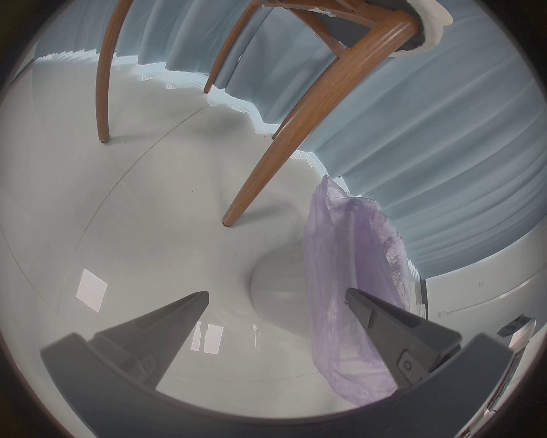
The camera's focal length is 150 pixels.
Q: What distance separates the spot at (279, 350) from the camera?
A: That's 27 cm.
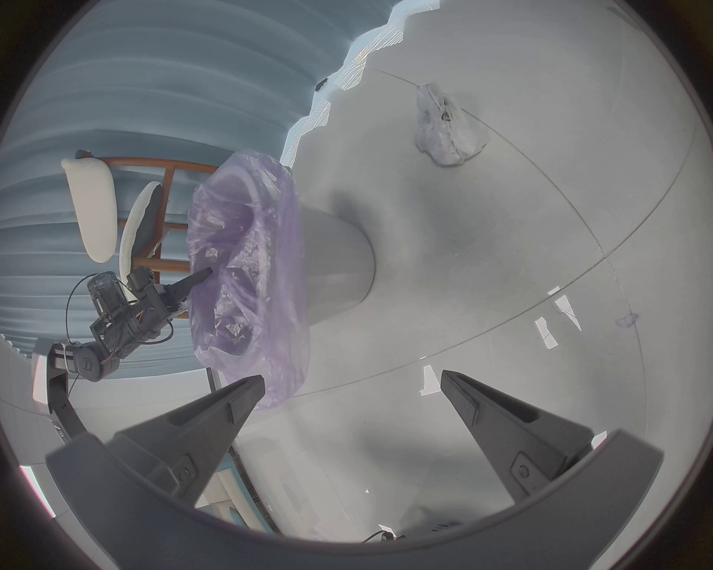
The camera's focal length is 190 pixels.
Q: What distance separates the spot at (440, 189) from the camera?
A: That's 26 cm.
